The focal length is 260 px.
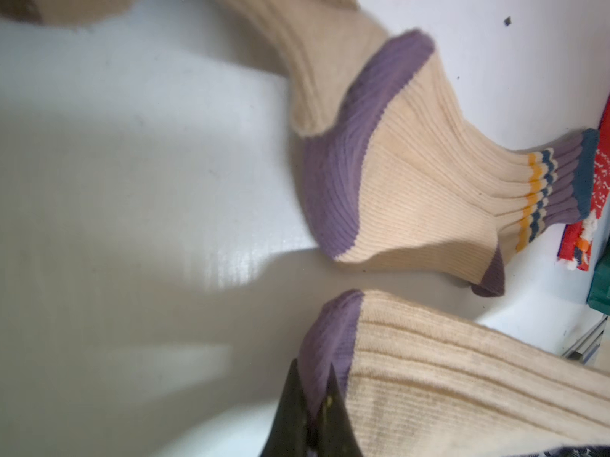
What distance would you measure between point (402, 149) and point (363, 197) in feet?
0.08

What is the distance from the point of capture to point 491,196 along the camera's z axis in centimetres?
14.6

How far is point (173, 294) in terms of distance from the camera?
76mm

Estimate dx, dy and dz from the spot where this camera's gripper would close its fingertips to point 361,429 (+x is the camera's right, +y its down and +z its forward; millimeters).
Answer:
(21, 29, 11)

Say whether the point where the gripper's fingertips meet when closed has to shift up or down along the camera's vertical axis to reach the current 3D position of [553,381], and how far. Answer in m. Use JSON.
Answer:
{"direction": "down", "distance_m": 0.023}

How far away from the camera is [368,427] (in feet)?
0.35

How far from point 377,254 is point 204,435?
89 millimetres

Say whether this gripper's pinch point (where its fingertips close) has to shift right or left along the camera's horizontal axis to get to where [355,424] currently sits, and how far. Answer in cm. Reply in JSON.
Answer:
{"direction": "right", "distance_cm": 1.8}

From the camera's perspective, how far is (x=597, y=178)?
244mm

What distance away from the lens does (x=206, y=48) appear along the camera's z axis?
0.06 meters

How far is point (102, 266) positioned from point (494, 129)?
187 mm

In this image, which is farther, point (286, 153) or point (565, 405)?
point (565, 405)

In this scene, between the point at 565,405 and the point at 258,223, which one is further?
the point at 565,405

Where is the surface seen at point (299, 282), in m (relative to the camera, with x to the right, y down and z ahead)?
(-0.002, 0.019, 0.097)

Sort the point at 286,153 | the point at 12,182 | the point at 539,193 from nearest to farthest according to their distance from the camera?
the point at 12,182 → the point at 286,153 → the point at 539,193

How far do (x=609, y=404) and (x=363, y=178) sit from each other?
18.6cm

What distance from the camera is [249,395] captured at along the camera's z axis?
0.10 meters

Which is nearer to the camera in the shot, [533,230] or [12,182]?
[12,182]

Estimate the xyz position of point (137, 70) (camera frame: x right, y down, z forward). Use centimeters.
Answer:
(-3.8, -3.4, 5.9)

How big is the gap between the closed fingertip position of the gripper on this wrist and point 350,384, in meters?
0.02

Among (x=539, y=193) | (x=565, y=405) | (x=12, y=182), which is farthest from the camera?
(x=539, y=193)

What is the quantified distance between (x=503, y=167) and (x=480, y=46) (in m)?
0.06

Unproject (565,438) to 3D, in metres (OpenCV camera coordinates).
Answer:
(0.139, 0.104, 0.132)

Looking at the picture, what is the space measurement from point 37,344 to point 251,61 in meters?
0.08

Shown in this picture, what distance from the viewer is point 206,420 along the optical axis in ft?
0.30

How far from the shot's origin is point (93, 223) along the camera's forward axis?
6.2cm

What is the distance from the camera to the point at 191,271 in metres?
0.08
